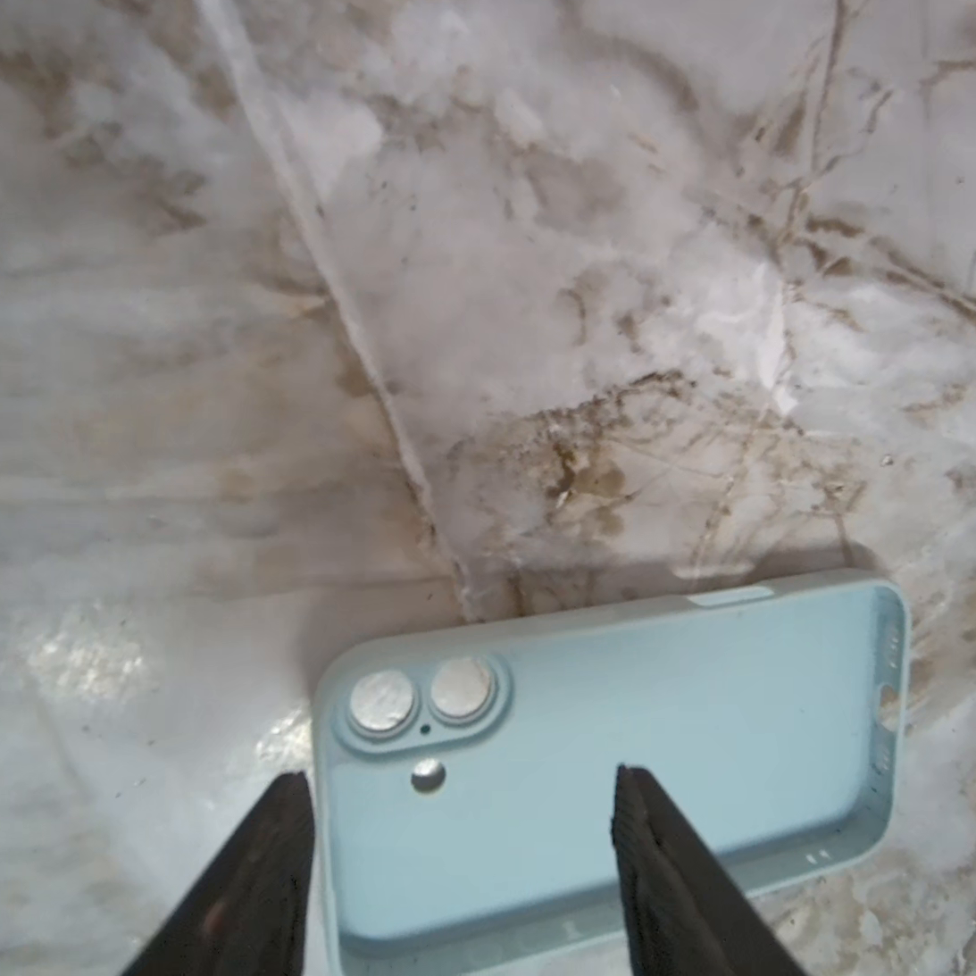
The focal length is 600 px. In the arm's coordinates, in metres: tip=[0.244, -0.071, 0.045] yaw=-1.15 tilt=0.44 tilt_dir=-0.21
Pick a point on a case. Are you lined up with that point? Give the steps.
Case: at (690, 740)
Spot straight below the gripper: (413, 694)
Offset right in the picture ~ 0.071 m
Offset up in the picture ~ -0.021 m
Picture right, in the arm's axes = (cos(yaw), sin(yaw)) = (cos(-1.15), sin(-1.15)) = (0.408, -0.913)
Picture up, in the arm's axes = (-sin(yaw), cos(yaw)) = (0.913, 0.408)
Move = offset right * picture right + offset up * picture up = 0.071 * (0.408, -0.913) + (-0.021) * (0.913, 0.408) = (0.010, -0.073) m
Target = tip + move = (0.244, -0.071) + (0.010, -0.073) = (0.254, -0.144) m
Length of the move = sqrt(0.010**2 + (-0.073)**2) = 0.074 m
Lined up (within 0.02 m)? 0.074 >= 0.02, so no
